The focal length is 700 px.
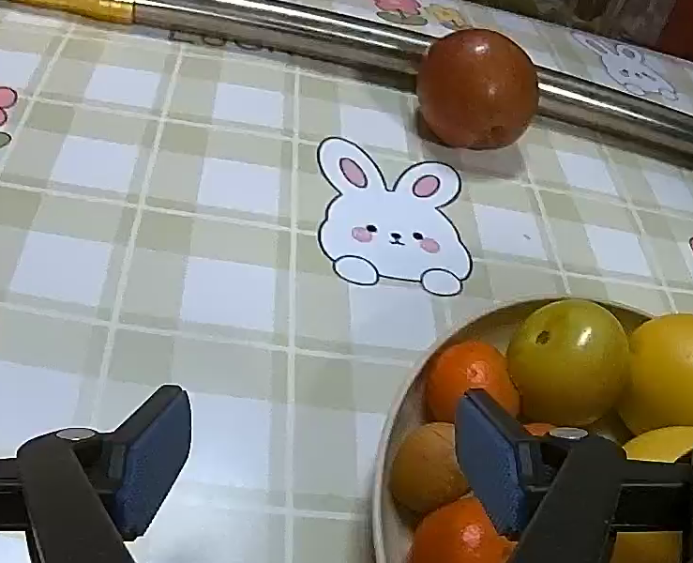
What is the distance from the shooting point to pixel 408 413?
21.5 centimetres

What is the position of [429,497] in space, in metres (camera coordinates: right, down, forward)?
(0.024, 0.061, 0.191)

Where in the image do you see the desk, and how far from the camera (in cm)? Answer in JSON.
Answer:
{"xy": [50, 241], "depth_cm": 24.6}

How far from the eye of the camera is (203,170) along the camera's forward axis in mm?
292

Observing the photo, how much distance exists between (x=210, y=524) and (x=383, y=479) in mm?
53

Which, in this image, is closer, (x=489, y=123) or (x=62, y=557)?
(x=62, y=557)

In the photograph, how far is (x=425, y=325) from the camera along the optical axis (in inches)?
10.58

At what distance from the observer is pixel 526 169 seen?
358mm

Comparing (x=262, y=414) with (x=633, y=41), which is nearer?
(x=262, y=414)

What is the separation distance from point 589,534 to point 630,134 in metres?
0.377

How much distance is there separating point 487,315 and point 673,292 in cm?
14.0

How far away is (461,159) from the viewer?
34.7 centimetres

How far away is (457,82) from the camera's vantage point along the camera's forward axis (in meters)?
0.319

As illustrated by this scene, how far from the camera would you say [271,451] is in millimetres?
218

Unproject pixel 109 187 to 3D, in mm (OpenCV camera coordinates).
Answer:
(-97, -38, 272)

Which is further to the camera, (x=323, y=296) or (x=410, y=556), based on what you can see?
(x=323, y=296)

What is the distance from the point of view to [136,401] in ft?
0.706

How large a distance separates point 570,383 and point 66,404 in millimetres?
164
